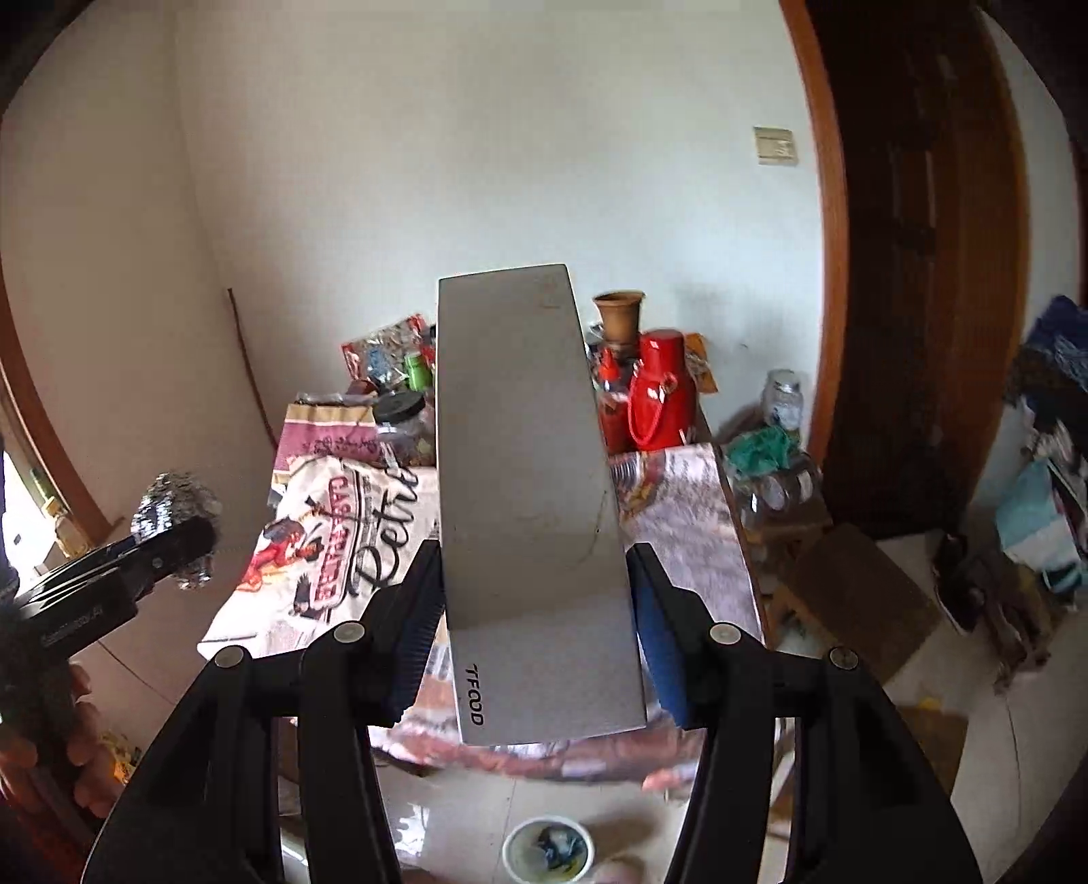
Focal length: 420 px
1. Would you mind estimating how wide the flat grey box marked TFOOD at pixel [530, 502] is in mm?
47
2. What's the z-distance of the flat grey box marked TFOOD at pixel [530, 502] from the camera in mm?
111
